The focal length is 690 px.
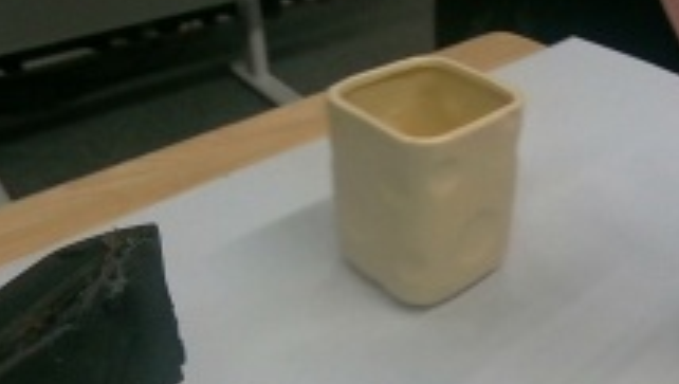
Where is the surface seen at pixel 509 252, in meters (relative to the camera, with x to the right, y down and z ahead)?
(0.106, 0.037, 0.416)

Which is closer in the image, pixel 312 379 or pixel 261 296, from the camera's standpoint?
pixel 312 379

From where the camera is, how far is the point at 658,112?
21.79 inches

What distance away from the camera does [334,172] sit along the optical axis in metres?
0.38

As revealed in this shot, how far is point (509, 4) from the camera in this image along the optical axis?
149.0 centimetres

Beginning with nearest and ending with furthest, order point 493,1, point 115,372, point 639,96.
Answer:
point 115,372
point 639,96
point 493,1

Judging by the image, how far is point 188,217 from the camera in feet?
1.53

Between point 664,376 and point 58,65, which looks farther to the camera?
point 58,65

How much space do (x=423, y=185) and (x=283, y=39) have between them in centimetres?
204.6

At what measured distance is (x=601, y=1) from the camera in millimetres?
1294

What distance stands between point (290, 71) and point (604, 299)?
1805mm

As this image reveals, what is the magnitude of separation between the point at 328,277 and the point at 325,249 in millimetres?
26

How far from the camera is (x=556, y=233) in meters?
0.43

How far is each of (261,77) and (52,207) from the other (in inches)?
58.72

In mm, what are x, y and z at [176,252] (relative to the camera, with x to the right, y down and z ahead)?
(-97, 37, 438)

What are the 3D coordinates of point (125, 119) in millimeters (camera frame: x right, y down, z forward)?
(-545, -186, 1908)

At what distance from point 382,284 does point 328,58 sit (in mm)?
1840

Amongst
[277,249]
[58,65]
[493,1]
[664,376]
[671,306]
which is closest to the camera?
[664,376]

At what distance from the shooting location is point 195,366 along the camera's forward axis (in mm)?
359

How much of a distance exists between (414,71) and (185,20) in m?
2.04

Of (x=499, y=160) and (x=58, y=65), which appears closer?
(x=499, y=160)

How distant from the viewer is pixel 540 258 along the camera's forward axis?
0.41 meters

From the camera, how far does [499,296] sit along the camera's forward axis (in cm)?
38.5
